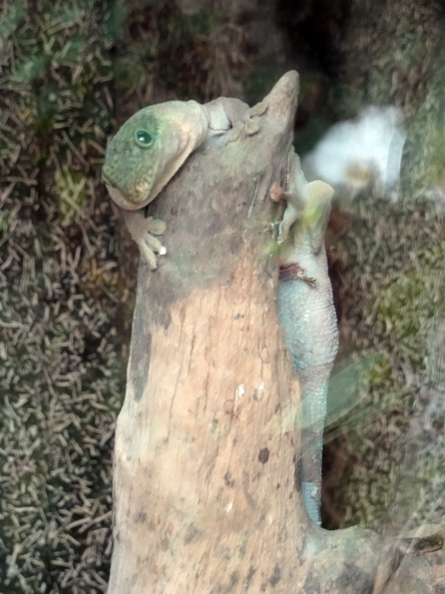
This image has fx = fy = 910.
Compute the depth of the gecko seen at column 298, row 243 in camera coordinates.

Roughly 371 mm.

